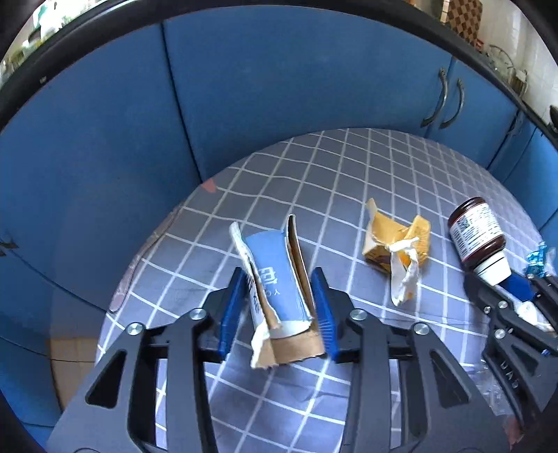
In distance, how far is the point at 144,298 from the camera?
116 mm

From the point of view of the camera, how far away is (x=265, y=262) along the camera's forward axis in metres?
0.116

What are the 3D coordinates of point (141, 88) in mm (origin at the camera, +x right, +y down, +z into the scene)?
(-108, -107, 119)

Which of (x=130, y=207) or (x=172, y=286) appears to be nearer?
(x=172, y=286)

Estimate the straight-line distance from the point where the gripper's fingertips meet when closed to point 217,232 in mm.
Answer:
53

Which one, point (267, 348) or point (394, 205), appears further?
point (394, 205)

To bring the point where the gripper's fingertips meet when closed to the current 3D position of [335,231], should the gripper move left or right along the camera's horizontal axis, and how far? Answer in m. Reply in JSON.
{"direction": "right", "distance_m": 0.040}

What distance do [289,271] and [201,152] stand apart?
150mm

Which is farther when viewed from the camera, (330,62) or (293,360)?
(330,62)

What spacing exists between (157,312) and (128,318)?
0.079ft

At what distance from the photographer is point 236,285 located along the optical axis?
0.099 metres

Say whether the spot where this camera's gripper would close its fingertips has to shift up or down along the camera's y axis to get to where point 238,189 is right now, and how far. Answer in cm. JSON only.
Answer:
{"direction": "up", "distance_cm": 6.2}

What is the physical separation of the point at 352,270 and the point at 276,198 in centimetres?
7.7

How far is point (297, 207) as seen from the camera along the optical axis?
15.8 centimetres

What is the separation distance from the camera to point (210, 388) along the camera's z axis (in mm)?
89

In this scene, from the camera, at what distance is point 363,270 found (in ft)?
0.427

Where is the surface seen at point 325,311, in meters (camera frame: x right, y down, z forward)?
(0.020, 0.037, 0.084)

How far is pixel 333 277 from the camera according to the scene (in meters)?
0.128

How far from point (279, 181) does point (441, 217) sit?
0.501 feet

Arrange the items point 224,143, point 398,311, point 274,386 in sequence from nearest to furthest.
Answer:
point 274,386, point 398,311, point 224,143

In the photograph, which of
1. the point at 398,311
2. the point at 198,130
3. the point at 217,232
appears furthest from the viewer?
the point at 198,130

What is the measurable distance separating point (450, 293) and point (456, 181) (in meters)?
0.149

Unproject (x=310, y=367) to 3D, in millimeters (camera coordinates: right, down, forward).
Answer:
(18, 78, 97)

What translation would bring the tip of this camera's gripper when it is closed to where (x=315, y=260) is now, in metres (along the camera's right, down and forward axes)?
(0.024, -0.012, 0.004)

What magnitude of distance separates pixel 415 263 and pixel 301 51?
0.603ft

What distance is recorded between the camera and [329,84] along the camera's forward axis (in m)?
0.178

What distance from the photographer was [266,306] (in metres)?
0.101
